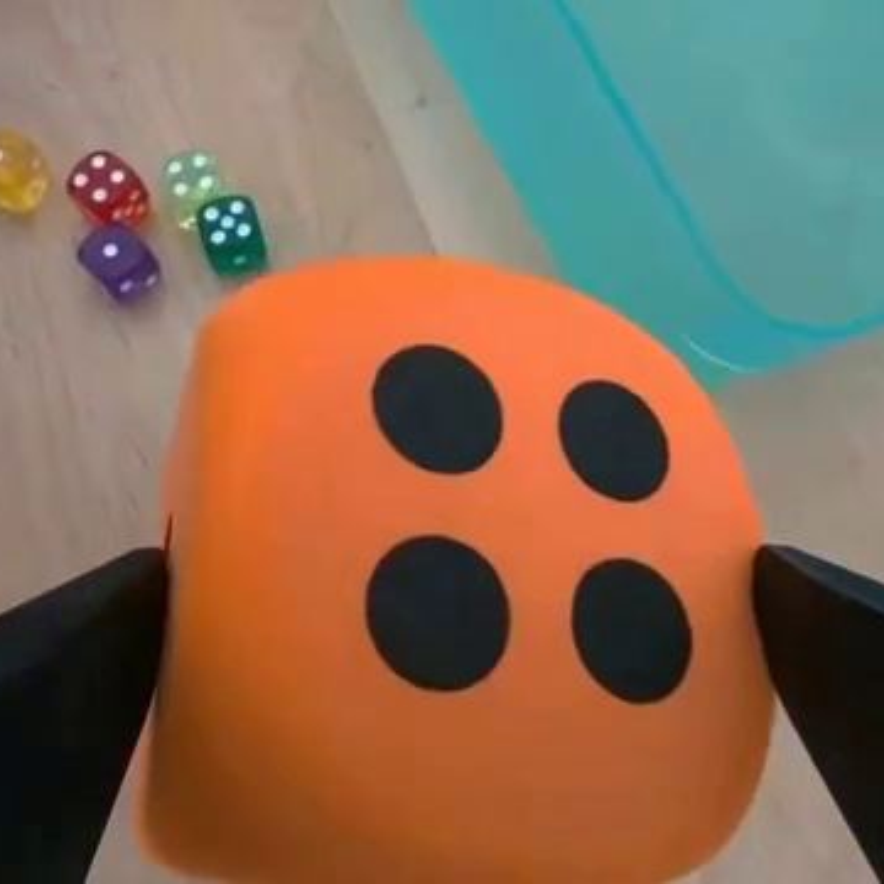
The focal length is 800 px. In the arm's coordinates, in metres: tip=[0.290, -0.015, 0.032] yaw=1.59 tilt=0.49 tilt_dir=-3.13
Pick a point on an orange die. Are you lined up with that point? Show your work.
Orange die: at (448, 566)
Where the gripper would land: (457, 583)
Error right in the image: about -0.003 m
Error up in the image: about 0.003 m
Image right, in the arm's axes = (cos(yaw), sin(yaw)) = (cos(1.59), sin(1.59)) = (-0.019, 1.000)
Image up, in the arm's axes = (-sin(yaw), cos(yaw)) = (-1.000, -0.019)
Move = error right * image right + error up * image up = -0.003 * (-0.019, 1.000) + 0.003 * (-1.000, -0.019) = (-0.003, -0.003) m
Target = tip + move = (0.290, -0.015) + (-0.003, -0.003) = (0.287, -0.018) m
Distance to move = sqrt((-0.003)^2 + (-0.003)^2) = 0.004 m
Lined up (within 0.02 m)? 0.004 < 0.02, so yes
